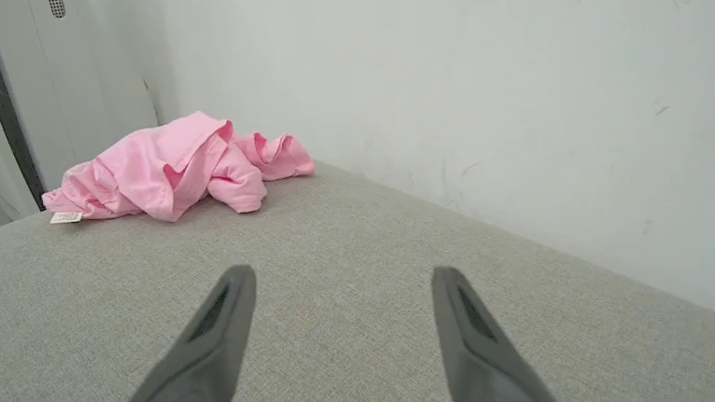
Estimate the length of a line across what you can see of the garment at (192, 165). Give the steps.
Real size ~ 26.2 cm
Edges: (62, 182), (306, 151)
Size in pixels = sqrt((306 - 62)**2 + (182 - 151)**2) = 246 px
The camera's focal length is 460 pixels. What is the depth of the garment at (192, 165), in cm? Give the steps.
Depth = focal length * real size / size in pixels = 460 * 26.2 / 246 = 49.0 cm
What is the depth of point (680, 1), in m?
0.42
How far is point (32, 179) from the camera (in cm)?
94.1
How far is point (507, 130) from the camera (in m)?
0.58
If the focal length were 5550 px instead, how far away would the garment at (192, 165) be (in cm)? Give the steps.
Depth = focal length * real size / size in pixels = 5550 * 26.2 / 246 = 591.1 cm
